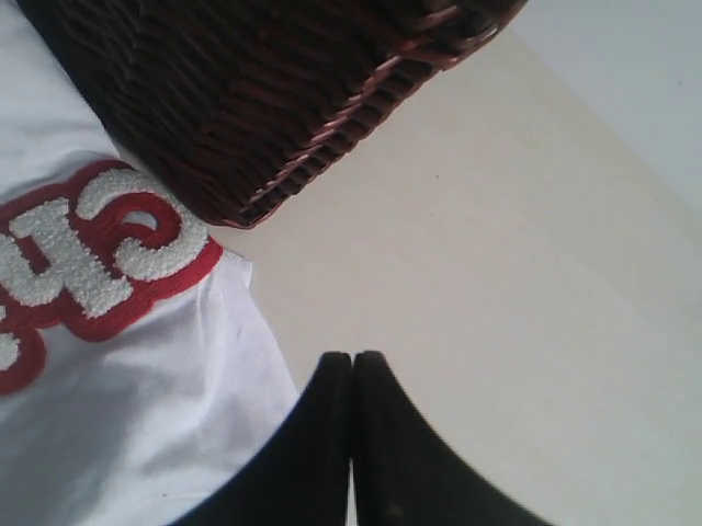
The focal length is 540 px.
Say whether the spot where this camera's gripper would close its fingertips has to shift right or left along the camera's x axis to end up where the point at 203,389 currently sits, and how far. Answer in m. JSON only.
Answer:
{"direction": "left", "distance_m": 0.083}

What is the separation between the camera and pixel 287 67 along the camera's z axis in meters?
0.193

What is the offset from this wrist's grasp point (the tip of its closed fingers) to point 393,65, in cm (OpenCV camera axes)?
(1.3, -9.3, 6.1)

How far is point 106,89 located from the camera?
282 millimetres

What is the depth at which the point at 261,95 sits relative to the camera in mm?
213

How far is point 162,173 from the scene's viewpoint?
31.0 cm

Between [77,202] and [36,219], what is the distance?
2.1cm

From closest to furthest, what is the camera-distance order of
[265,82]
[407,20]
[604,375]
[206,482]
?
[407,20], [265,82], [206,482], [604,375]

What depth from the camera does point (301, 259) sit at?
353 mm

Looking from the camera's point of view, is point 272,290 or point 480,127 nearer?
point 272,290

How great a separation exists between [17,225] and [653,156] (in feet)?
1.832

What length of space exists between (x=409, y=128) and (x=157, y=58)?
0.235 metres

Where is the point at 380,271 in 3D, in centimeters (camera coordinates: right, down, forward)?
(2.2, 2.0, 37.9)

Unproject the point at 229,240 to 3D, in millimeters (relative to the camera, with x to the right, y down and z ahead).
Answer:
(-74, -2, 334)

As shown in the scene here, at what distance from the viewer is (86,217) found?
0.955 ft

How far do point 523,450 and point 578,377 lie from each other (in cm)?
8.5

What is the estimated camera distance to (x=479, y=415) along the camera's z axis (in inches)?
15.17

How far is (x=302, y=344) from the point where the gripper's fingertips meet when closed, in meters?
0.222

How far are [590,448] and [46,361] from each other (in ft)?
1.266

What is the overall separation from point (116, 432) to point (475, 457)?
23.3 centimetres

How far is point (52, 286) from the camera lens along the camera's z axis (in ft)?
0.916

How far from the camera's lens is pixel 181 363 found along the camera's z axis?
301 mm

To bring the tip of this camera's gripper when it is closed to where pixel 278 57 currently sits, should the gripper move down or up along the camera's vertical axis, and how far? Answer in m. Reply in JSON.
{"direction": "up", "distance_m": 0.099}

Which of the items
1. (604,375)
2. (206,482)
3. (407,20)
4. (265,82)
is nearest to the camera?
(407,20)

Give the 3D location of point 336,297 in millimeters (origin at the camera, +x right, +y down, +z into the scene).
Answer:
(-9, 36, 357)

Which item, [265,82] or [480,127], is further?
[480,127]
